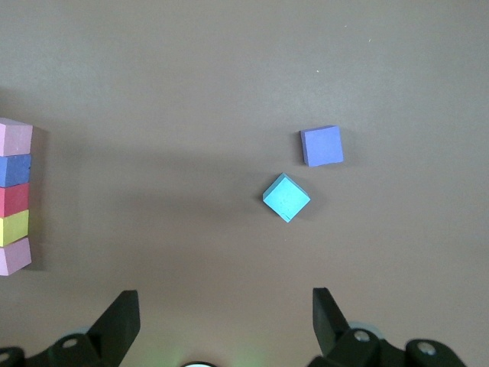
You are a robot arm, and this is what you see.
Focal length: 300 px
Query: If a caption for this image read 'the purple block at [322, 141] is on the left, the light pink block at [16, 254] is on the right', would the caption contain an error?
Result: yes
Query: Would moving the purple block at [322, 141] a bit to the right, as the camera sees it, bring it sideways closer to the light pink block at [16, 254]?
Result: no
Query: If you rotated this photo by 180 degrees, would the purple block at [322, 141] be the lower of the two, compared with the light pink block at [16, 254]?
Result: yes
